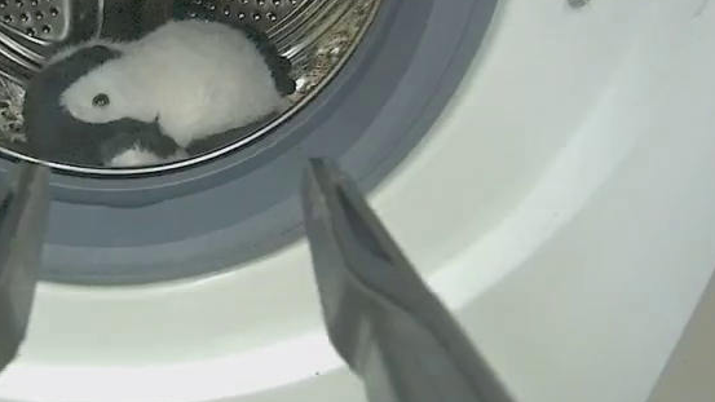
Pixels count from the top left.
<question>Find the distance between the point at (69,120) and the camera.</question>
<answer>about 43 centimeters</answer>
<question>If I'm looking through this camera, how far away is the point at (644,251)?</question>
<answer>about 36 centimeters</answer>
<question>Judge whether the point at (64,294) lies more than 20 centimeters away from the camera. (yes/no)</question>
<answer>yes</answer>
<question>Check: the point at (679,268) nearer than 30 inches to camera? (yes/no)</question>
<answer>yes</answer>
